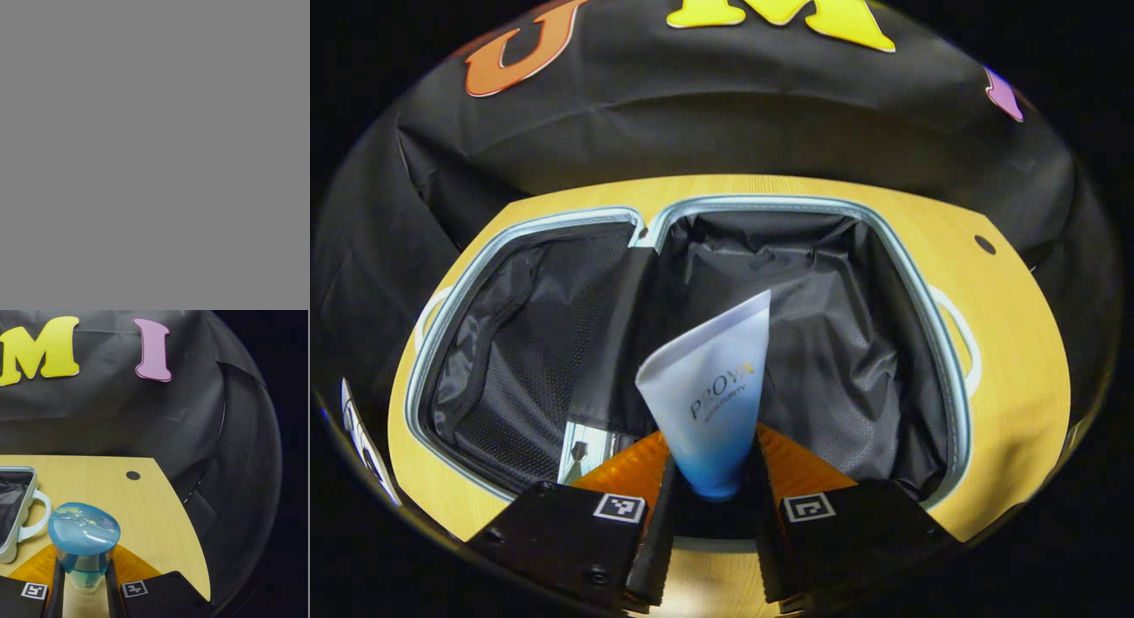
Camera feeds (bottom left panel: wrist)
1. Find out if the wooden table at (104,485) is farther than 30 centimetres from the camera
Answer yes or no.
yes
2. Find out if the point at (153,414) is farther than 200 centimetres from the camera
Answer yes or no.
no
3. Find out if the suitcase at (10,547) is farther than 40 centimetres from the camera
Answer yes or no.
no
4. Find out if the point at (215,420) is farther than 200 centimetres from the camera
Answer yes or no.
no
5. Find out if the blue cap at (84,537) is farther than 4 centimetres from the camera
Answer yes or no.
yes
